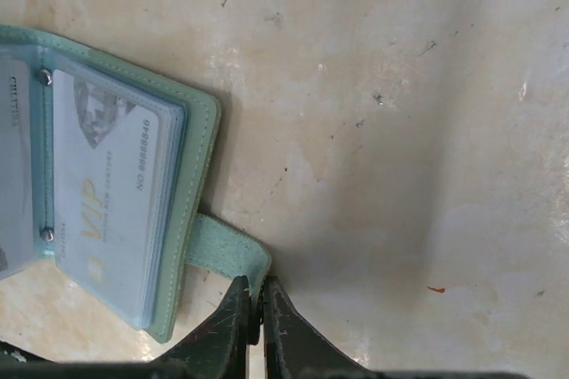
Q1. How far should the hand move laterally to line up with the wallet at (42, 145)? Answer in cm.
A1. Left: 8.6 centimetres

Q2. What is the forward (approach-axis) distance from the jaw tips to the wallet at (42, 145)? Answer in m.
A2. Approximately 0.047 metres

